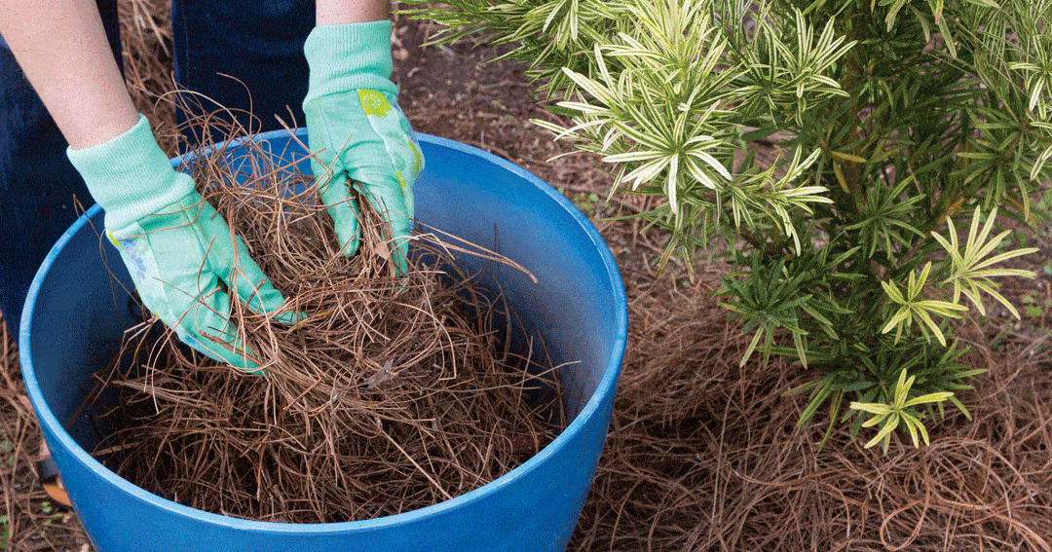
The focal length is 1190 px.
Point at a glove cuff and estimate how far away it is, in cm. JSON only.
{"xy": [130, 175], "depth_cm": 85.7}
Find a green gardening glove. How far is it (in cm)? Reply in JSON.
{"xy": [174, 243], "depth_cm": 88.7}
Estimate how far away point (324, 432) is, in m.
0.889
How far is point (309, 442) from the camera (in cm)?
92.0
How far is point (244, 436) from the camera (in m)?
0.952
